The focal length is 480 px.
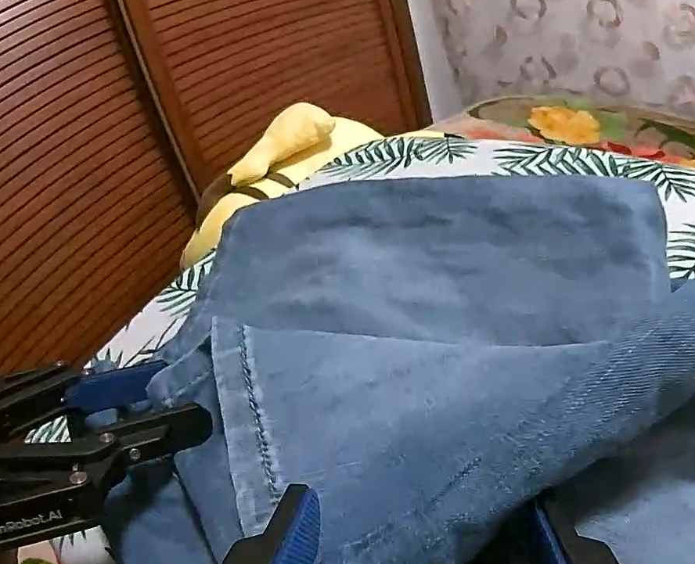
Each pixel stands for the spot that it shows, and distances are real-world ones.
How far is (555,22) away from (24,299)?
1.978 m

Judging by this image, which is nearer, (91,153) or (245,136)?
(91,153)

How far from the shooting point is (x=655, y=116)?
1216 millimetres

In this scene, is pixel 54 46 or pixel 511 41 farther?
pixel 511 41

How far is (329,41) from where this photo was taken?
1048 mm

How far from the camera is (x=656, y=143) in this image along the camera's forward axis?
3.471ft

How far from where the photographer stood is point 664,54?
1506 mm

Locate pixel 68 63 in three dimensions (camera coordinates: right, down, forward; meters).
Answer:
(-0.438, -0.362, 0.646)

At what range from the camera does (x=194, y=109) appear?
0.832 meters

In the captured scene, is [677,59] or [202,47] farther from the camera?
[677,59]

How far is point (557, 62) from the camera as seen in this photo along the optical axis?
1.813m

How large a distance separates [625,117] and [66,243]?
4.464ft

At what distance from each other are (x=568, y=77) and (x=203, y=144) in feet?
5.284

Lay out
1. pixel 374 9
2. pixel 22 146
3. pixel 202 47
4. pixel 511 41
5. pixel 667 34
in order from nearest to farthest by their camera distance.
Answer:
pixel 22 146, pixel 202 47, pixel 374 9, pixel 667 34, pixel 511 41

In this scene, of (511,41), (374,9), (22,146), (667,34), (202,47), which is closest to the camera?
(22,146)

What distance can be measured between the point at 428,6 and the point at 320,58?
4.162 feet

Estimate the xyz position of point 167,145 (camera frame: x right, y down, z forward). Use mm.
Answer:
(-313, -245, 813)

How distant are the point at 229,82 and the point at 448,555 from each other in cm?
92.5

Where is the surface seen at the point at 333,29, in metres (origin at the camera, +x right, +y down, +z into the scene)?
(-0.048, -0.585, 1.050)

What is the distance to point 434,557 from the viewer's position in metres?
0.100

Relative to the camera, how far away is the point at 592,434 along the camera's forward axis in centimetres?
9.8

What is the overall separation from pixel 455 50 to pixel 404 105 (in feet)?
3.373

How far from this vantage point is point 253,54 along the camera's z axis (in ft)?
2.967
